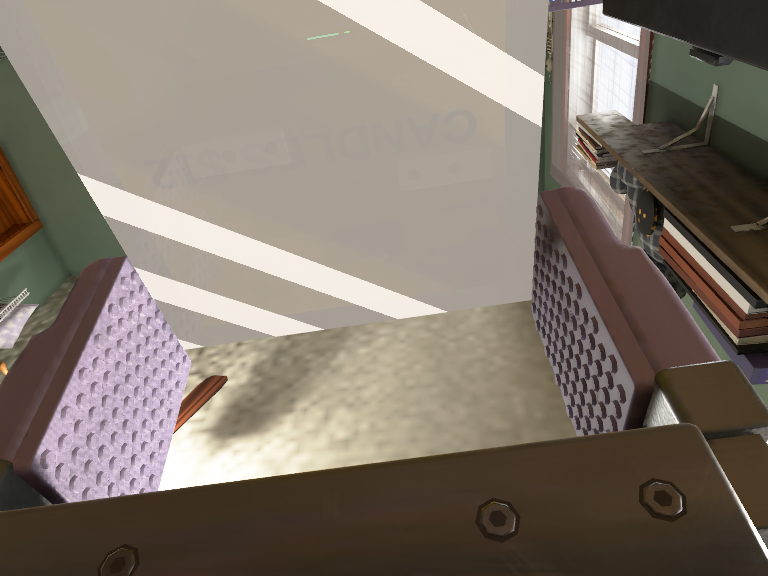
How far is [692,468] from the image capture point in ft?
0.199

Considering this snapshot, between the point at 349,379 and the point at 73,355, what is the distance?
211.3 cm

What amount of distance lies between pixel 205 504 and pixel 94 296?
64mm

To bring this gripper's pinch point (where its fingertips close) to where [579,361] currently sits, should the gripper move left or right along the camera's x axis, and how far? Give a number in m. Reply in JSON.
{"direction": "right", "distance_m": 0.046}

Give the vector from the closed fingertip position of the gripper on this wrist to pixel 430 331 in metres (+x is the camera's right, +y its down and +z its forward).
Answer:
(0.212, 0.190, 2.233)

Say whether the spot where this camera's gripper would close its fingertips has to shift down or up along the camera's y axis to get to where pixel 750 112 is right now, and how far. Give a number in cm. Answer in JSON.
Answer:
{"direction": "up", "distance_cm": 35.7}

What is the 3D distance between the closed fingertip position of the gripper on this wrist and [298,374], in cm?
218.2

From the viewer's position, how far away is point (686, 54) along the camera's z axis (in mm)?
1329

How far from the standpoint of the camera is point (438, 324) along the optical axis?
2.398m

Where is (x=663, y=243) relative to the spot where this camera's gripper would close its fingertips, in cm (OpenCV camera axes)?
(57.4, -8.9, 96.6)

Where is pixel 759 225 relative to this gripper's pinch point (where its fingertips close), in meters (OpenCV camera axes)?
(0.660, -0.108, 0.810)

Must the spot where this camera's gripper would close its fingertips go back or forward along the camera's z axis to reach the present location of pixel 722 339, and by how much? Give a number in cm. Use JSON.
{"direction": "forward", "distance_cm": 80.9}

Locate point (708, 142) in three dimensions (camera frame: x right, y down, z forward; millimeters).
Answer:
(760, -341, 1272)

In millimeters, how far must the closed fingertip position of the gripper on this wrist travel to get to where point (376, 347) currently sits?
2211

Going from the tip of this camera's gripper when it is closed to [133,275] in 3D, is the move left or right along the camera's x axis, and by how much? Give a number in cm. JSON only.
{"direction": "left", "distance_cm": 4.6}

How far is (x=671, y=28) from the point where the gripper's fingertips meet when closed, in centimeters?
61.0

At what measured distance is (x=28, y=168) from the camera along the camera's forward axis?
118.55 inches

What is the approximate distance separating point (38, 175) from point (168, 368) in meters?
3.517

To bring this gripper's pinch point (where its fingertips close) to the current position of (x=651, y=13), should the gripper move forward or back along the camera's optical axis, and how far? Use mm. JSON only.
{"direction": "forward", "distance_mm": 487}

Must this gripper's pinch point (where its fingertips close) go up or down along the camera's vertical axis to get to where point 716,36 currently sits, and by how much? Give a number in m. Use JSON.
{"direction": "up", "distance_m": 0.229}
